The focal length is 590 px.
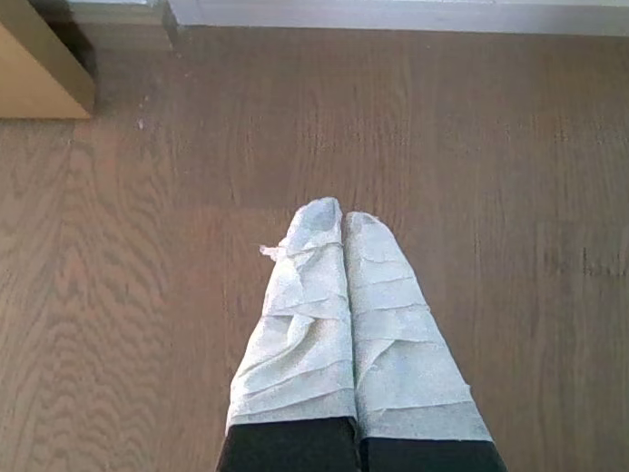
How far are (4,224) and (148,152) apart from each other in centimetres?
18.1

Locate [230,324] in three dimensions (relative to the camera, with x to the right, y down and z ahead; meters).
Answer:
(-0.090, 0.094, 0.620)

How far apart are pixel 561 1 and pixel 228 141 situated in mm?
383

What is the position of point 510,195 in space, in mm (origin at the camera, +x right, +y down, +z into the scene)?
(212, -44, 651)

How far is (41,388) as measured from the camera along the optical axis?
0.606 meters

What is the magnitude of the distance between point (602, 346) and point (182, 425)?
443 mm

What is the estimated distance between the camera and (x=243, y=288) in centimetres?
62.8

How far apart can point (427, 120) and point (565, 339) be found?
27.7cm

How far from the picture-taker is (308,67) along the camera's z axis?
67.8 cm

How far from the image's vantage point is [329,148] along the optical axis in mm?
659

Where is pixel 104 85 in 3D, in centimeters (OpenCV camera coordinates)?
(-24.4, -17.5, 67.1)

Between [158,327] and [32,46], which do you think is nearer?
[32,46]

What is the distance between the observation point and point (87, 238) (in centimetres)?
63.6

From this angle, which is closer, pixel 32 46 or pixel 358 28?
pixel 32 46

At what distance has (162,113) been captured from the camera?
0.666m

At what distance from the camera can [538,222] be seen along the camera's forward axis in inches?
25.43

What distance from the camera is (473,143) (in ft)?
2.172

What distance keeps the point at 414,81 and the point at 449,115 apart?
0.056m

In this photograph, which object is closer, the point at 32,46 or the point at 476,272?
the point at 32,46

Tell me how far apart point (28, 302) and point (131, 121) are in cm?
23.2

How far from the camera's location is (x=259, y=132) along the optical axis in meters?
0.663
